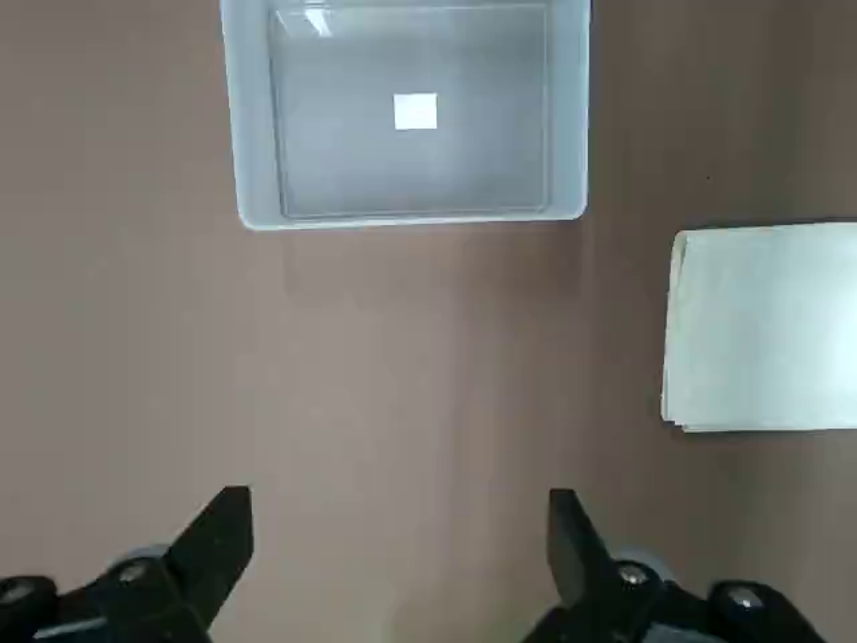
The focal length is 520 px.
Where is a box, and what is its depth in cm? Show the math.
Position in the image: (251, 134)
Edge pixels: (230, 115), (587, 115)
Apparent size = 587 - 230 = 357 px
Actual size ≈ 32.2 cm
Distance = focal length × actual size / apparent size = 520 × 32.2 / 357 = 46.9 cm
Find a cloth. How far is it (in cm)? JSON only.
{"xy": [763, 328], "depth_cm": 59.5}
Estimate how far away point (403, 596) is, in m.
0.661
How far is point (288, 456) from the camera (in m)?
0.627
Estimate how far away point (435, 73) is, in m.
0.553
